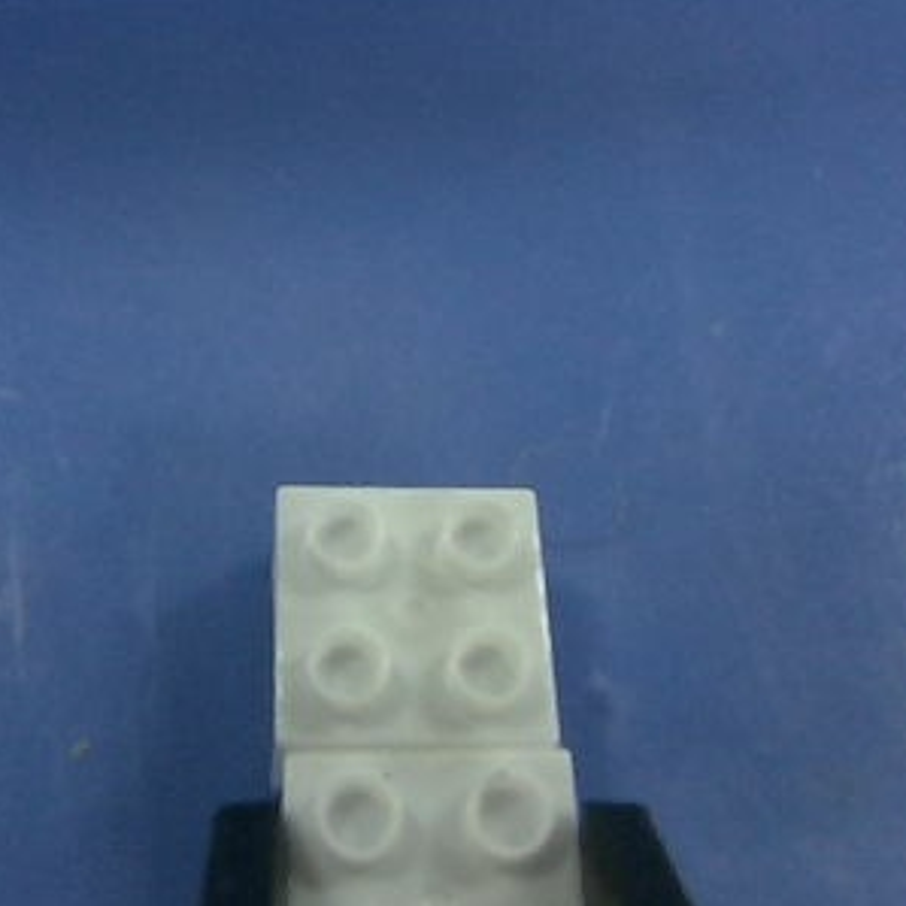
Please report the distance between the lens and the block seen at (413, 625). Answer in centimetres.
That's 16.3 centimetres.
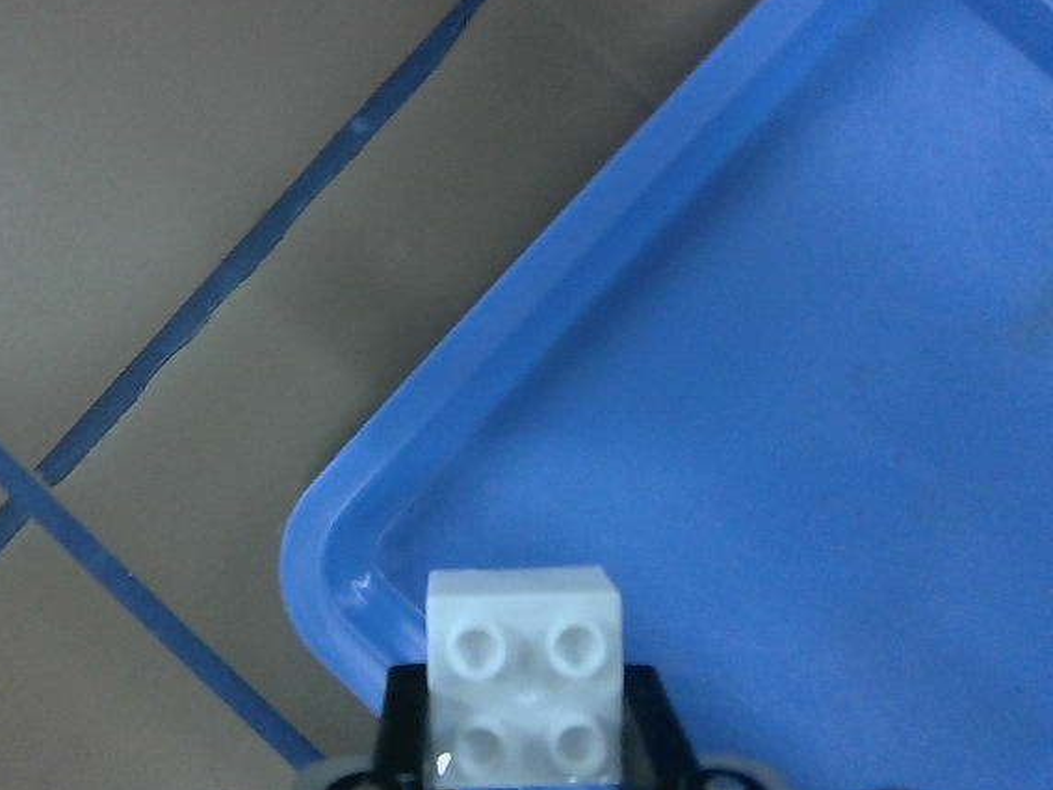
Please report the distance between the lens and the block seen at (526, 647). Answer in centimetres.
That's 14.3 centimetres.
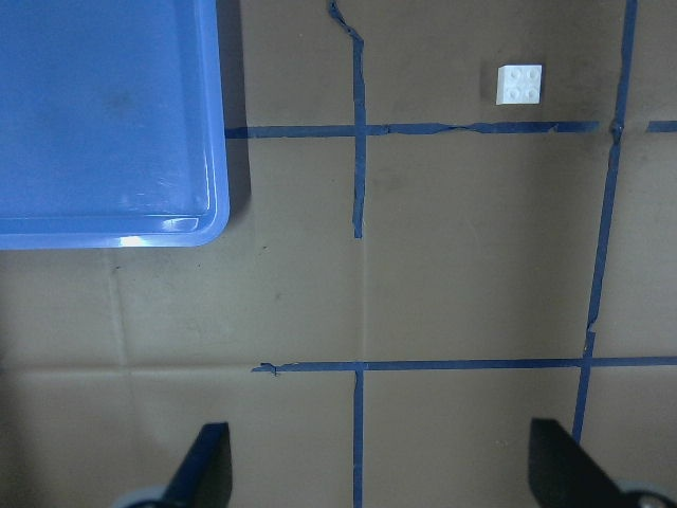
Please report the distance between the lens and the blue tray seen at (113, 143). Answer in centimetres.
That's 45.3 centimetres.
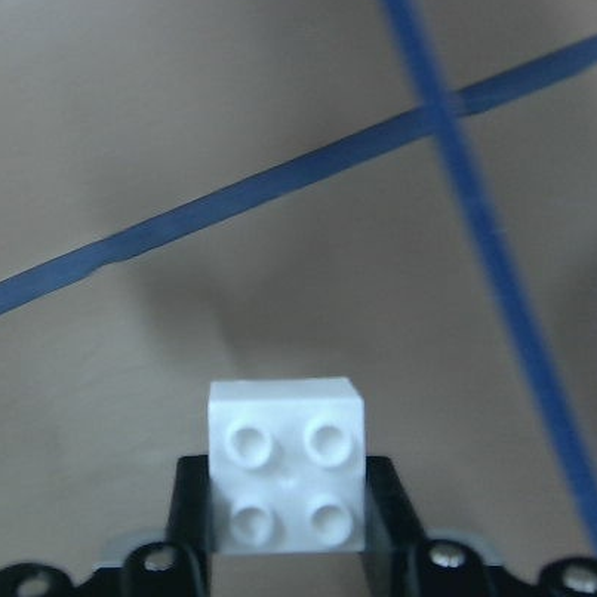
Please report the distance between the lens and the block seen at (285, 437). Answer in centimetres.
That's 14.6 centimetres.
